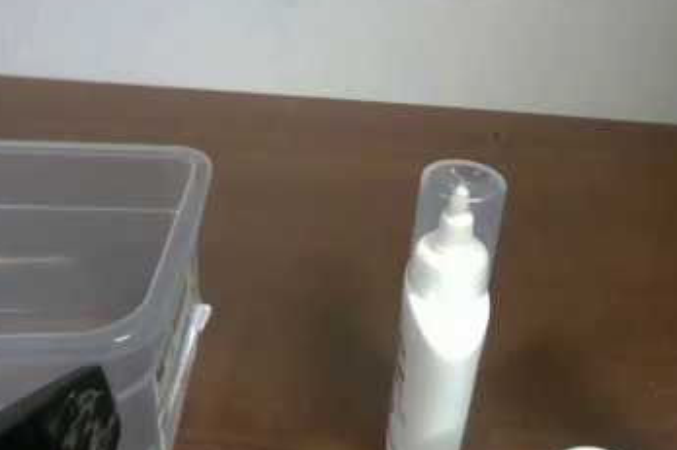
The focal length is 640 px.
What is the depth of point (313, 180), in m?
0.486
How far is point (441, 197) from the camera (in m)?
0.216
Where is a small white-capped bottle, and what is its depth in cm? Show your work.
Location: (459, 187)
Edge pixels: (400, 326), (484, 336)
Span in the image = sqrt((484 - 400)^2 + (336 - 326)^2) = 85 px
True span: about 2.9 cm
Distance from the camera = focal length * true span / span in the image = 640 * 2.9 / 85 = 21.8 cm
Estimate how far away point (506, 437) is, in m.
0.296
